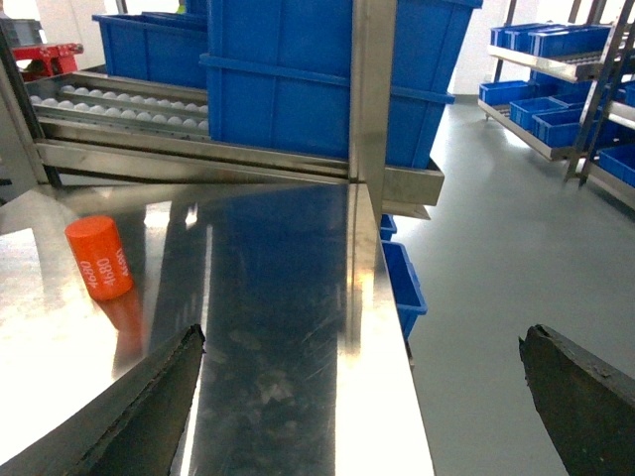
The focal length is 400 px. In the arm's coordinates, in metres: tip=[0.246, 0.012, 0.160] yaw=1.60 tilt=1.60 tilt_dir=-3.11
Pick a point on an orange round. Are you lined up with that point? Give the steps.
Orange round: pixel (93, 238)
Where the gripper would land if lowered straight down: below the picture
Gap right in the picture ≈ -0.247 m
Gap up in the picture ≈ 0.273 m
Picture right, in the arm's axes = (cos(yaw), sin(yaw)) = (cos(1.60), sin(1.60)) = (-0.029, 1.000)
Picture up, in the arm's axes = (-sin(yaw), cos(yaw)) = (-1.000, -0.029)
Move = gap right × picture right + gap up × picture up = -0.247 × (-0.029, 1.000) + 0.273 × (-1.000, -0.029) = (-0.266, -0.255) m
New position = tip + move = (0.246, 0.012) + (-0.266, -0.255) = (-0.020, -0.243) m
Length of the move = √((-0.266)² + (-0.255)²) = 0.368 m
Lined up (within 0.02 m)? 0.368 ≥ 0.02, so no
